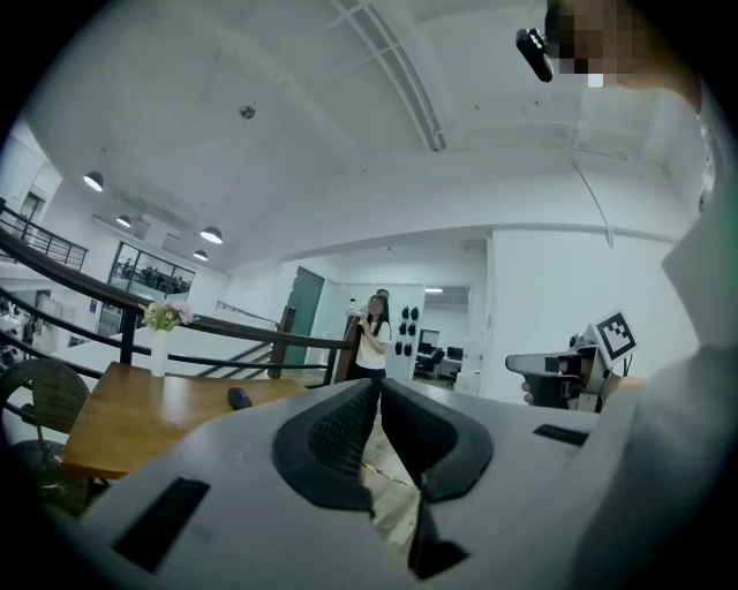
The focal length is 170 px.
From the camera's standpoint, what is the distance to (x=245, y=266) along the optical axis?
13.202 ft

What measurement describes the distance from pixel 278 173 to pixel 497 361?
3.904m

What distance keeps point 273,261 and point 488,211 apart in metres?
3.498

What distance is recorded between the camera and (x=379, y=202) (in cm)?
193.4

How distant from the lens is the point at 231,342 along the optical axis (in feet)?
5.853

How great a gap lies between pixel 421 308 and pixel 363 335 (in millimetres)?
1952

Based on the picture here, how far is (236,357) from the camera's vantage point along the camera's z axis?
1824mm

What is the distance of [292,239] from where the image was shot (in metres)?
2.744

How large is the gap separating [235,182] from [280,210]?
3.662 feet

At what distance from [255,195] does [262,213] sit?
57.0 cm

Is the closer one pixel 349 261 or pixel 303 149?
pixel 303 149

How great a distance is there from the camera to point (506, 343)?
977 millimetres

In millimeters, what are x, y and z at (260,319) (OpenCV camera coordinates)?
(-1610, 367, 2234)

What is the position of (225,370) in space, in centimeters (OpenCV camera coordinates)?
(-184.4, 95.9, 170.2)

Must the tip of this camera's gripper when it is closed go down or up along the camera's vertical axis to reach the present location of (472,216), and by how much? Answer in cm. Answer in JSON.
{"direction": "up", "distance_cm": 72.3}

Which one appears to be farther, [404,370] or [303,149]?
[404,370]

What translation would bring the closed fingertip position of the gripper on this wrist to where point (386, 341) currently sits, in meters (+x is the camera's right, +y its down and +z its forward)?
(0.125, 0.391, 1.481)

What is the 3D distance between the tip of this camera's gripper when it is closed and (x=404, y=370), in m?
3.340

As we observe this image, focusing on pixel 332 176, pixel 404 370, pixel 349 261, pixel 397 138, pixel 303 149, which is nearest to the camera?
pixel 397 138

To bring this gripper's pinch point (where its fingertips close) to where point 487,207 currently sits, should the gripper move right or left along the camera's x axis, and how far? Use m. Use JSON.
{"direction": "right", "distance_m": 0.970}

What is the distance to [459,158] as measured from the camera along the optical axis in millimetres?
1522

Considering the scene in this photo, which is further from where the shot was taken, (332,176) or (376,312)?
(332,176)

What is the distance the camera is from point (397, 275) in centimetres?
372.7

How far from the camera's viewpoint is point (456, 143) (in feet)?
4.956

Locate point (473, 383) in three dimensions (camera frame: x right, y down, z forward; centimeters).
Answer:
(118.1, 104.6, 175.2)

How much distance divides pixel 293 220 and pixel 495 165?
316.4 centimetres

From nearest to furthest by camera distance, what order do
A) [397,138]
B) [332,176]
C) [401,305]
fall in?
[397,138]
[332,176]
[401,305]
